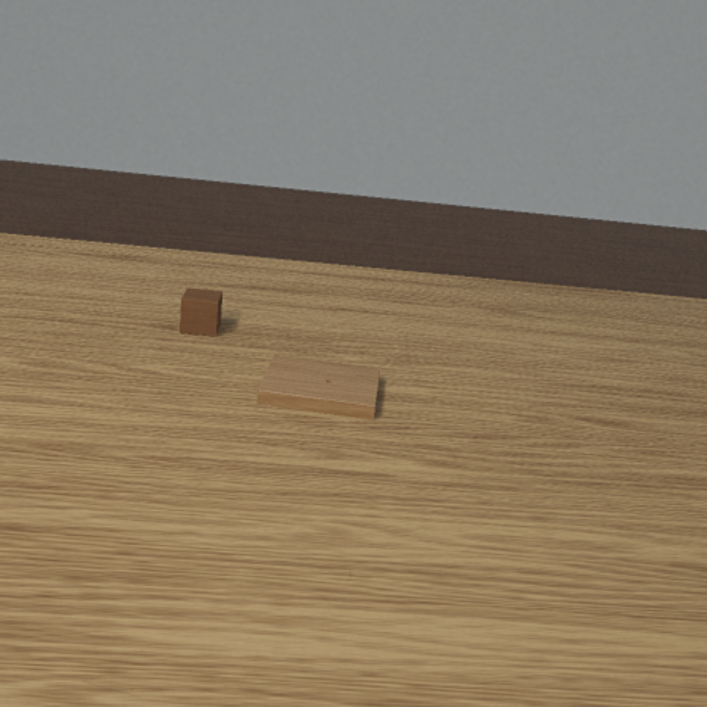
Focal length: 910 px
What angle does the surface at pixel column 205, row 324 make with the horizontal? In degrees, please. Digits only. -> 90
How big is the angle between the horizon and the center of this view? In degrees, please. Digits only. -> 22
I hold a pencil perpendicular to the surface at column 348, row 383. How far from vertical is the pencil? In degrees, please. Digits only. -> 0
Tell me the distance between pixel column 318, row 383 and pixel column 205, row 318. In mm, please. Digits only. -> 150
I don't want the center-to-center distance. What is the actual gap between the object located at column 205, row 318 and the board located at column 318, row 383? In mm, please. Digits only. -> 78
